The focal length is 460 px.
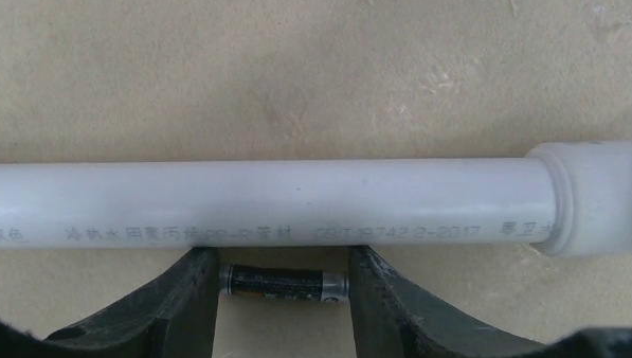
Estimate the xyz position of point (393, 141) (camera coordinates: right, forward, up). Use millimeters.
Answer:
(25, 154, 13)

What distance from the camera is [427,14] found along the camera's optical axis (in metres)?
0.152

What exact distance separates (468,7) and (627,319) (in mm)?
118

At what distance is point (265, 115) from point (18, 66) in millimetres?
84

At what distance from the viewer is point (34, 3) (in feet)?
0.479

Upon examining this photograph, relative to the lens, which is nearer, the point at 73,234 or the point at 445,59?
the point at 73,234

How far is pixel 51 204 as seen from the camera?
4.78 inches

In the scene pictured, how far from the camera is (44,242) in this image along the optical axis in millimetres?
124

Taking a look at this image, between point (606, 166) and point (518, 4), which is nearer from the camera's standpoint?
point (606, 166)

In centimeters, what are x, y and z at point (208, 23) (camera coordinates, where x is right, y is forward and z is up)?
(-3.6, 14.9, 5.1)

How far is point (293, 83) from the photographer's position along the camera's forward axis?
0.497ft

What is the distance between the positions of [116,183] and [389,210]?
0.075m

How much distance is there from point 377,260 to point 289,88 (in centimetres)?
6.4

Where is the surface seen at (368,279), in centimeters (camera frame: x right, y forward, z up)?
(1.3, 11.5, -2.5)

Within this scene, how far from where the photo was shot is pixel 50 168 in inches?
5.01

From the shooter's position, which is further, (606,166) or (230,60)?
(230,60)

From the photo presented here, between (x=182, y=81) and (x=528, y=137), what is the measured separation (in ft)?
0.382

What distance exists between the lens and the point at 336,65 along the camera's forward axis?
152mm

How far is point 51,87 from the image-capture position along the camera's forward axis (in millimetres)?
148

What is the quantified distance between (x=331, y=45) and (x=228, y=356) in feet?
0.360

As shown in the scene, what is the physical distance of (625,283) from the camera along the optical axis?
0.524 ft
